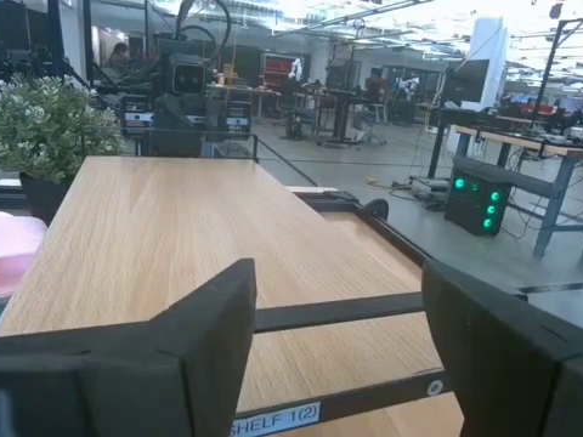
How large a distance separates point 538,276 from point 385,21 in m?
2.729

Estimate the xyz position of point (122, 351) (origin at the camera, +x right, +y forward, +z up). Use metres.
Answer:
(-0.026, 0.061, -0.021)

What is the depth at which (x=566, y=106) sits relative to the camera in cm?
334.1

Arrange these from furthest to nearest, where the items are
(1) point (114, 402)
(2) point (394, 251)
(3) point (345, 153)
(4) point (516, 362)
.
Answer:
(3) point (345, 153)
(2) point (394, 251)
(4) point (516, 362)
(1) point (114, 402)

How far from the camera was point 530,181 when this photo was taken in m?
2.999

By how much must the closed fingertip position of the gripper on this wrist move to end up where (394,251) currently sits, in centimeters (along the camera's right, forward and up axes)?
(15.3, 52.7, -3.5)

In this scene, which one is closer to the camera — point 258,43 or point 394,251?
point 394,251

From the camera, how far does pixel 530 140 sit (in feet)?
9.395

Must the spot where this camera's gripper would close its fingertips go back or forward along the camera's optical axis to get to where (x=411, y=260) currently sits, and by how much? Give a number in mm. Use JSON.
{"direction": "forward", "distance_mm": 501}

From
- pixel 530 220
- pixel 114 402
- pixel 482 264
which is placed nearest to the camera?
pixel 114 402

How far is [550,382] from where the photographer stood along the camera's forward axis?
0.063 m

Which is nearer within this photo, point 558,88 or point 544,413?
point 544,413

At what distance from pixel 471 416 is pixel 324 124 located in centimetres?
433.4

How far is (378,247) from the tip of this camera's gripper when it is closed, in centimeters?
55.3

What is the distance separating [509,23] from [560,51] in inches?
20.10

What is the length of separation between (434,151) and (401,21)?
131.6 centimetres

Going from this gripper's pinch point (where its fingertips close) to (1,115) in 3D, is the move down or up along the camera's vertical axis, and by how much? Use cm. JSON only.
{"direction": "up", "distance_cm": 15.2}

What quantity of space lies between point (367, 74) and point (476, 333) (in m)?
4.330

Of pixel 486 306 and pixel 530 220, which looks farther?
pixel 530 220

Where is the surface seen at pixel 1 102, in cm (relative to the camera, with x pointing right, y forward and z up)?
(-38.2, 52.0, 15.3)

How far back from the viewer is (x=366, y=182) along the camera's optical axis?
13.441 feet

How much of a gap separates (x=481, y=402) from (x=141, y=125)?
55.0cm

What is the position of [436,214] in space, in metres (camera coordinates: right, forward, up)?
(1.360, 3.718, 0.041)

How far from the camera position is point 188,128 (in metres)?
0.514

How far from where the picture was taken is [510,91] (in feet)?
11.756

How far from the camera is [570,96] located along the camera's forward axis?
3331 millimetres

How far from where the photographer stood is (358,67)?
405.7 cm
